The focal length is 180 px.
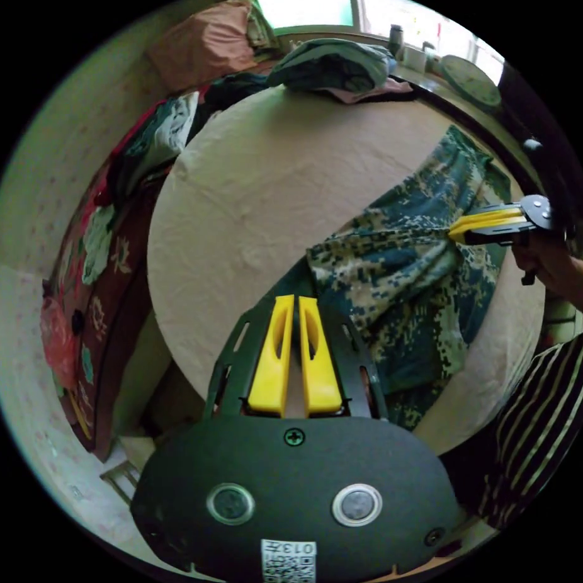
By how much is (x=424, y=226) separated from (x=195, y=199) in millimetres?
437

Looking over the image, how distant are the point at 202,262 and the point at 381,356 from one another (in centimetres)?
32.3

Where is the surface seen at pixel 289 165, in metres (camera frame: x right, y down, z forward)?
(-0.006, -0.244, 0.293)

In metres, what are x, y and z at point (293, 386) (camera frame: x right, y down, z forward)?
(0.002, 0.135, 0.229)

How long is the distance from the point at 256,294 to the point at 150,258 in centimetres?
28.2

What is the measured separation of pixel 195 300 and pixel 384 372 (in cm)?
31.9

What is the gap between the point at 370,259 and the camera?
0.758 ft

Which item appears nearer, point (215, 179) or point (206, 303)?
point (206, 303)

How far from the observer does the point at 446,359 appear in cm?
18.8

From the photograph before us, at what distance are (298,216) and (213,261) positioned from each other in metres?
0.160

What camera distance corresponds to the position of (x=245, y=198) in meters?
0.294

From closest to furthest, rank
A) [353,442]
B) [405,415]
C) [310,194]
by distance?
[353,442] → [405,415] → [310,194]

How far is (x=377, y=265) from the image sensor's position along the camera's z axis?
8.92 inches

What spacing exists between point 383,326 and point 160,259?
43.1 centimetres

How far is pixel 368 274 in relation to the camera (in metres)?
0.229

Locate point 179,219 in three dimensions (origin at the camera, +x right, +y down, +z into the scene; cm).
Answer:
(-24.0, -15.6, 31.9)

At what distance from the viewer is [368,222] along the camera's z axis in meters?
0.248

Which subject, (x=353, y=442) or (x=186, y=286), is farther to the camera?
(x=186, y=286)

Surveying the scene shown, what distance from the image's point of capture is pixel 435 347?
199mm

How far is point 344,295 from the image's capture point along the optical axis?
0.756 ft

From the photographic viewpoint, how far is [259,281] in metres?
0.265

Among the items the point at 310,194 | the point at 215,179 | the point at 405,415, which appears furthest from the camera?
the point at 215,179

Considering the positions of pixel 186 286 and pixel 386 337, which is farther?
pixel 186 286
